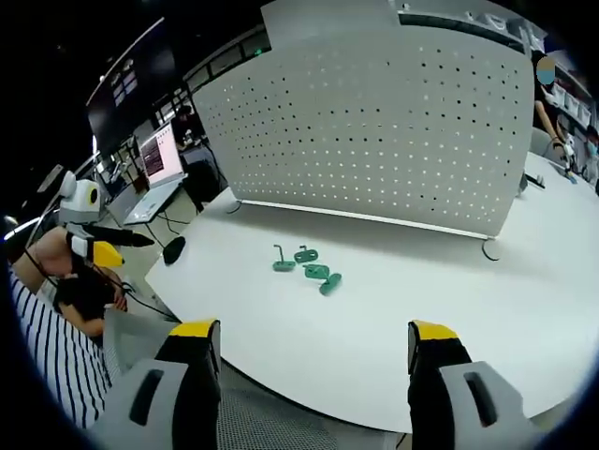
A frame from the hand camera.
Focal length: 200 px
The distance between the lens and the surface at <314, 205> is 0.469 metres.
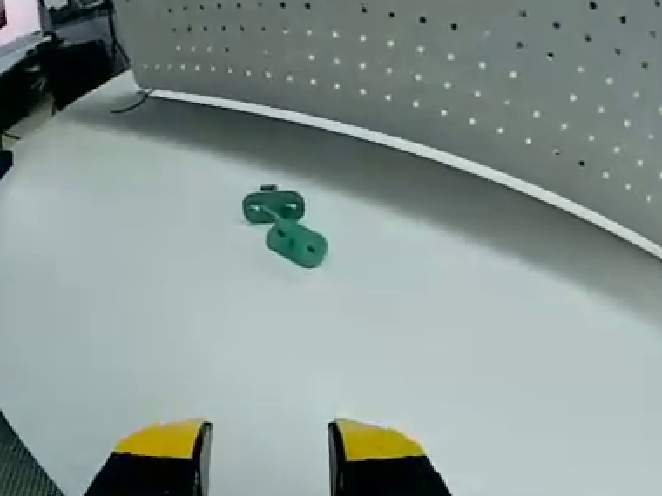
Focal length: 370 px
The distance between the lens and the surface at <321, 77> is 0.325 metres.
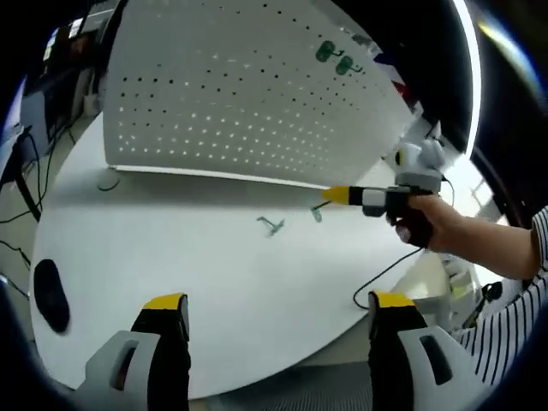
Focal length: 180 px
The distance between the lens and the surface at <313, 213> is 0.447 metres.
